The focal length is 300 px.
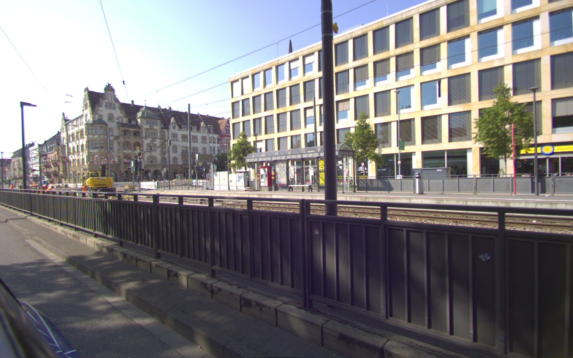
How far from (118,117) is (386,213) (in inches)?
3268

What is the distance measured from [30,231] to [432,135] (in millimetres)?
34196

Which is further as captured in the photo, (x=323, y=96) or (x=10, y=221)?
(x=10, y=221)

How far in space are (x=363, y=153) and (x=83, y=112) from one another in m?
77.5

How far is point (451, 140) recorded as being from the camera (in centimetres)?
3126

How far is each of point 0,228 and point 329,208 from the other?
12.0 metres

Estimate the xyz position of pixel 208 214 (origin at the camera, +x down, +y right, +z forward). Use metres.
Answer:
(1.06, -2.22, 8.97)

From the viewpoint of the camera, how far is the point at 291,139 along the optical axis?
45.7 meters

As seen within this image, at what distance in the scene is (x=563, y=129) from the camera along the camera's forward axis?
25.6 meters

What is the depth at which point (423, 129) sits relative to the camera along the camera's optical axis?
32.9 metres

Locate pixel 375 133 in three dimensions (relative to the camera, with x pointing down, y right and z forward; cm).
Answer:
(-446, 955, 3054)

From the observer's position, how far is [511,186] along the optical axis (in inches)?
535

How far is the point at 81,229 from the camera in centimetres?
735

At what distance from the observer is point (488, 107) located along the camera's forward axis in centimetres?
2888

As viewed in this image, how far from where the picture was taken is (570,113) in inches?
994

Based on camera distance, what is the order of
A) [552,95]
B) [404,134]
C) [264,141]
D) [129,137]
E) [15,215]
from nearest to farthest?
[15,215], [552,95], [404,134], [264,141], [129,137]

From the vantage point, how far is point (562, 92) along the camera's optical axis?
25.4m

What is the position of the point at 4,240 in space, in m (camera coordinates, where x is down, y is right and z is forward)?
(1.56, -7.06, 7.56)

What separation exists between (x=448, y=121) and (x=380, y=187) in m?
19.1

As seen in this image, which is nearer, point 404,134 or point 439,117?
point 439,117

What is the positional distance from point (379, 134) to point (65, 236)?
3469 cm

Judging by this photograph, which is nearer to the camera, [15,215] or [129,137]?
[15,215]

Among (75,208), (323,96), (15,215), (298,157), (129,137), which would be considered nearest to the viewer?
(323,96)
